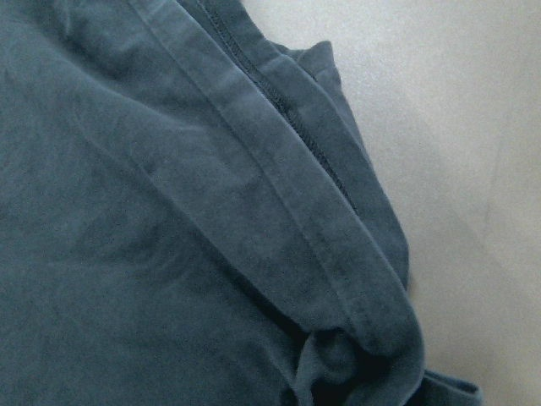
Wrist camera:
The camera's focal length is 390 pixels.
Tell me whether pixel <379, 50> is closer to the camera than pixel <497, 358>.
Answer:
No.
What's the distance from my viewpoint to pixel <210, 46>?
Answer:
Roughly 0.206 m.
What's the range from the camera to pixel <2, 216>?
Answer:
Roughly 0.228 m.
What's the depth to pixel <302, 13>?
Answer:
Roughly 0.219 m.
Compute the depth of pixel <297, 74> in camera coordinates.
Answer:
Roughly 0.187 m.
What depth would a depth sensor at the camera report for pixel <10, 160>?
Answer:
Roughly 0.243 m.
